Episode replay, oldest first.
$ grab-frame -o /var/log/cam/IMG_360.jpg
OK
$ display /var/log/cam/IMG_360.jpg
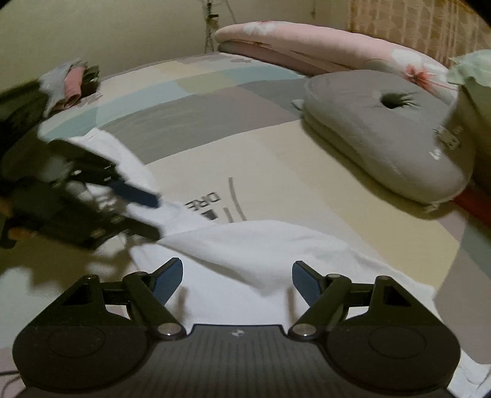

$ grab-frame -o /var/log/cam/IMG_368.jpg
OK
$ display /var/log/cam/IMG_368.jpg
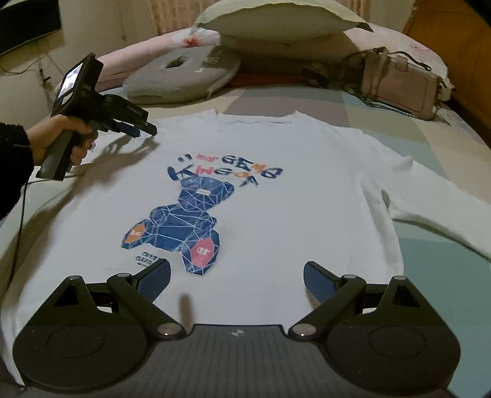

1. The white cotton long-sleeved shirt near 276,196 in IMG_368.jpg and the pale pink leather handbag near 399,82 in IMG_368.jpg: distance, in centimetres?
48.4 centimeters.
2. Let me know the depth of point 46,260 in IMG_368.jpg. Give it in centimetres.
19.6 centimeters.
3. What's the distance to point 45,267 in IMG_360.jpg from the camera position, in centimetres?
18.5 centimeters.
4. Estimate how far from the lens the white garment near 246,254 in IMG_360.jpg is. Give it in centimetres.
20.1 centimeters.
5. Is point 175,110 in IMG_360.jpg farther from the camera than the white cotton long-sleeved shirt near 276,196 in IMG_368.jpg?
Yes.
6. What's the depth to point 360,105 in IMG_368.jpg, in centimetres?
42.3 centimeters.
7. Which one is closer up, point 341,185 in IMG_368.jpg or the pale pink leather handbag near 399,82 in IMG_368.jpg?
Point 341,185 in IMG_368.jpg.
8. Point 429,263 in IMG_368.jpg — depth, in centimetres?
15.2 centimeters.
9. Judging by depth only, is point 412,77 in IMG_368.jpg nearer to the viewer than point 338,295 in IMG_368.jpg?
No.
